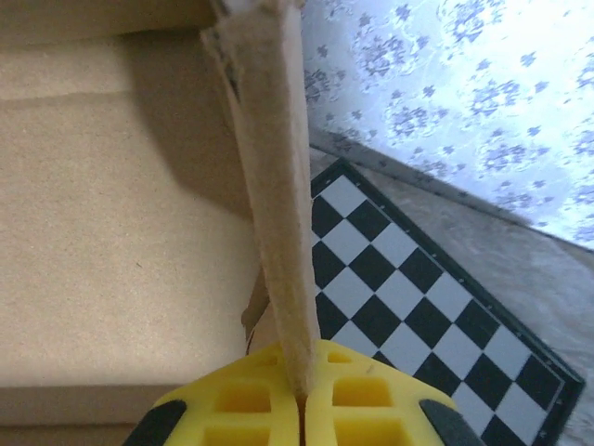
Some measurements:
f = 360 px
Question: Point to a can.
Answer: Can not found.

Question: Camera-to-point at (277, 351) range? Answer in cm.
Answer: 8.5 centimeters.

Question: At which pixel can you see a black-and-white checkered board, and how far away, in cm?
Answer: (418, 316), 37.5 centimeters

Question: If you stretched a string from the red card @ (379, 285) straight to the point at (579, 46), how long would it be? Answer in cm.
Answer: Not found.

Question: Depth estimate for the point at (342, 87), please. Answer in cm.
Answer: 39.9 centimeters.

